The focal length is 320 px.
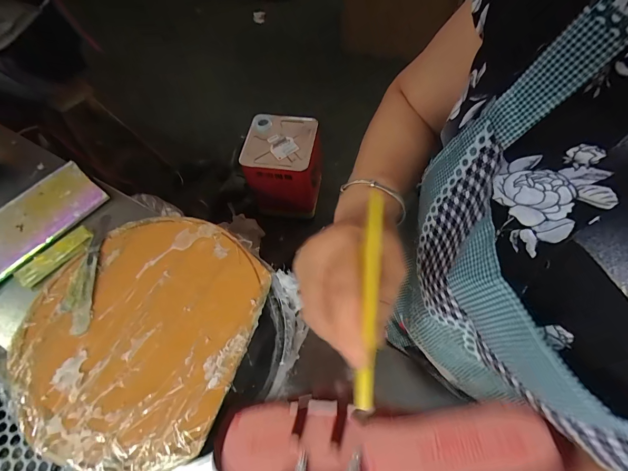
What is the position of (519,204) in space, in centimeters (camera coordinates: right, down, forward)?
(12.5, -1.9, 19.6)

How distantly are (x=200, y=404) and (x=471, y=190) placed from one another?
286 mm

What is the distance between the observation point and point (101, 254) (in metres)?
0.368

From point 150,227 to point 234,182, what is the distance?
3.549ft

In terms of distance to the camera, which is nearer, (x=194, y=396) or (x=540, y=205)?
(x=540, y=205)

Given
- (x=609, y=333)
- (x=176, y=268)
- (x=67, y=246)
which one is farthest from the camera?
(x=67, y=246)

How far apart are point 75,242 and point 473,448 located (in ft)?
1.695

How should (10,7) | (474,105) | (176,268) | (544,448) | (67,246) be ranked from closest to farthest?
1. (544,448)
2. (474,105)
3. (176,268)
4. (67,246)
5. (10,7)

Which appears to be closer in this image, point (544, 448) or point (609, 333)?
point (609, 333)

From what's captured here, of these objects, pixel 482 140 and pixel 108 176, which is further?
pixel 108 176

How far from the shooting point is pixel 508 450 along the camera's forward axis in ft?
0.638

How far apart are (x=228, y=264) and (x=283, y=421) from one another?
0.545ft

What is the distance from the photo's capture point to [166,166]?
139.9 cm

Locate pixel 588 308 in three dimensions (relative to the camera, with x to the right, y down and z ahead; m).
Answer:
(0.147, 0.039, 0.173)

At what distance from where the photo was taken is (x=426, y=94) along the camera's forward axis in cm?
33.4

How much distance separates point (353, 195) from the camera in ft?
0.964

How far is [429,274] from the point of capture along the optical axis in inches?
9.03

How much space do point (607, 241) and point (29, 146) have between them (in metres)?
0.782

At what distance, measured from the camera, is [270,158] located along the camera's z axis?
110.0cm

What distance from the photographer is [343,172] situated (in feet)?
5.649

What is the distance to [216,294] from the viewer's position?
13.45 inches

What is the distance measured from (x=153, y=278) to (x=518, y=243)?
1.120 ft

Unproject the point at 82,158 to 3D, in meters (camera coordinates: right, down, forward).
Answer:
(-0.718, -0.238, 0.999)
